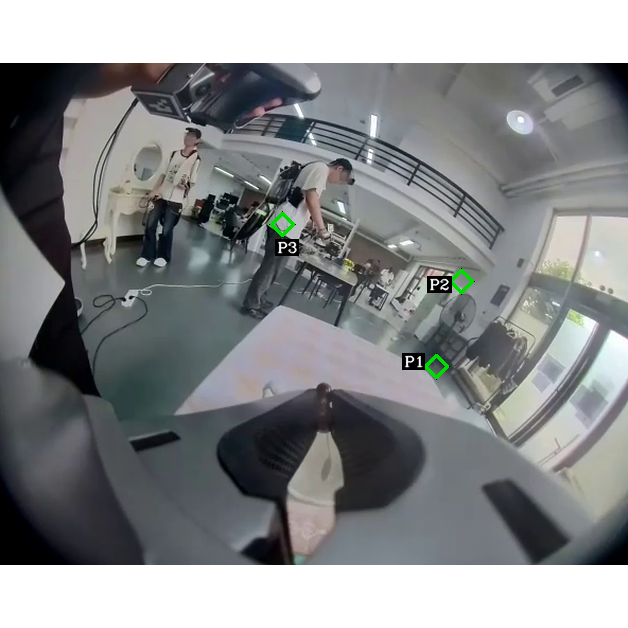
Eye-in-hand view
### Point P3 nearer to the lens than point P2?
Yes

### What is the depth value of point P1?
8.8 ft

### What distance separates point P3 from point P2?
15.8 ft

